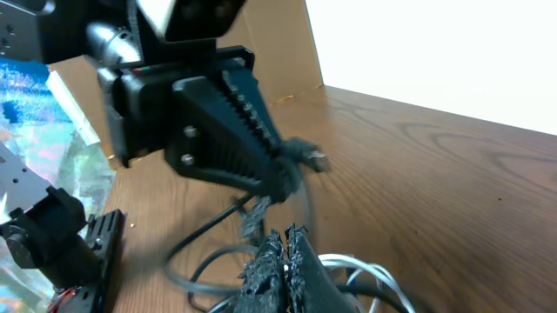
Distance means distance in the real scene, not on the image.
Operator: Kindly provide the distance between the spot at (131, 157) and the spot at (387, 86).
Robot: 74.4cm
Operator: Kindly provide the distance between the spot at (191, 40) and the spot at (32, 95).
Robot: 95.0cm
Operator: Kindly provide the distance between the spot at (25, 253) and the spot at (16, 142).
Robot: 68.2cm
Operator: Distance of the spot at (131, 157) from the lens?
Robot: 16.7cm
Operator: What's the camera depth reading for the spot at (32, 95)?
Robot: 81.6cm
Operator: Quick one: depth of the spot at (191, 40)?
Robot: 14.9cm
Operator: Range to the spot at (16, 142)?
Robot: 83.4cm
